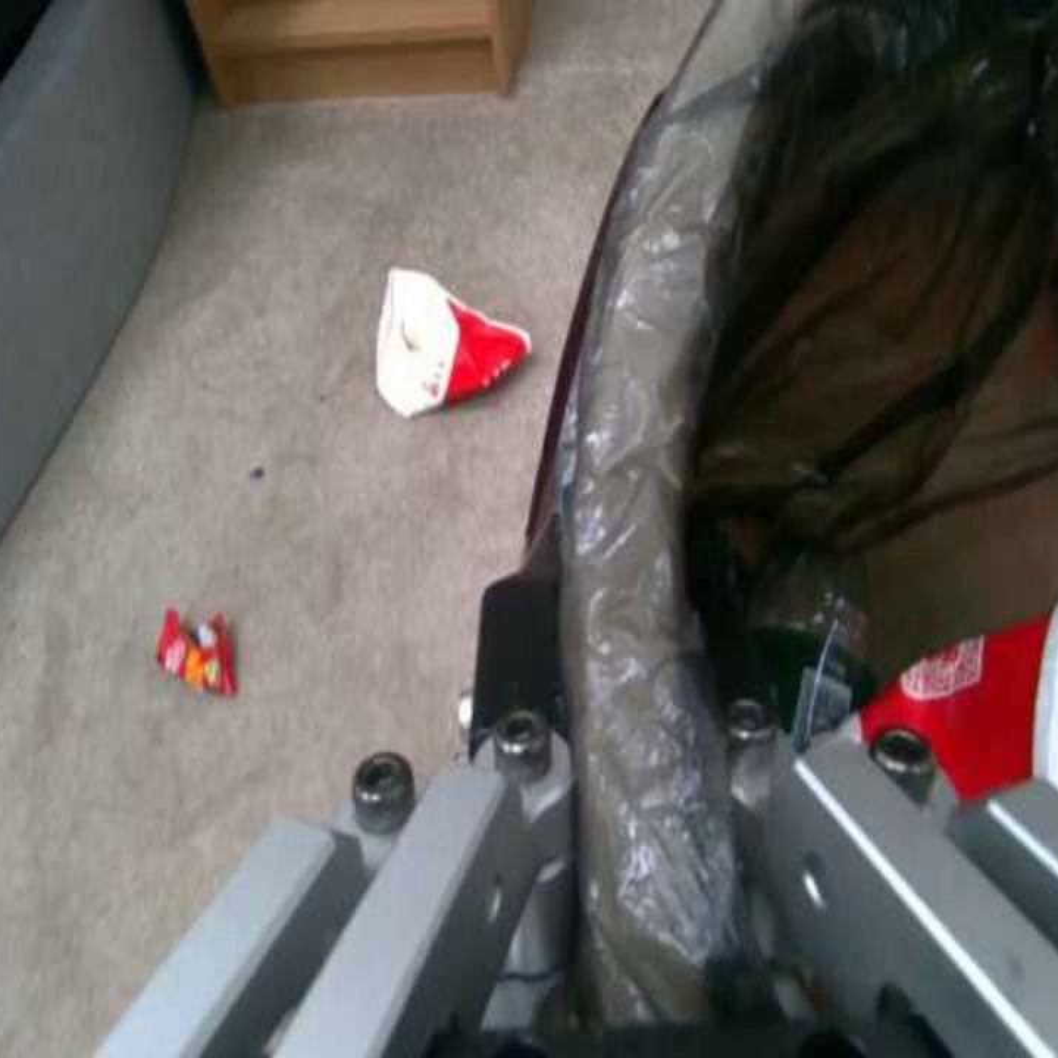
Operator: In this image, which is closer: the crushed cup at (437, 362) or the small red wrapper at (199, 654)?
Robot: the small red wrapper
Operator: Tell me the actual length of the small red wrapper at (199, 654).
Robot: 0.067 metres
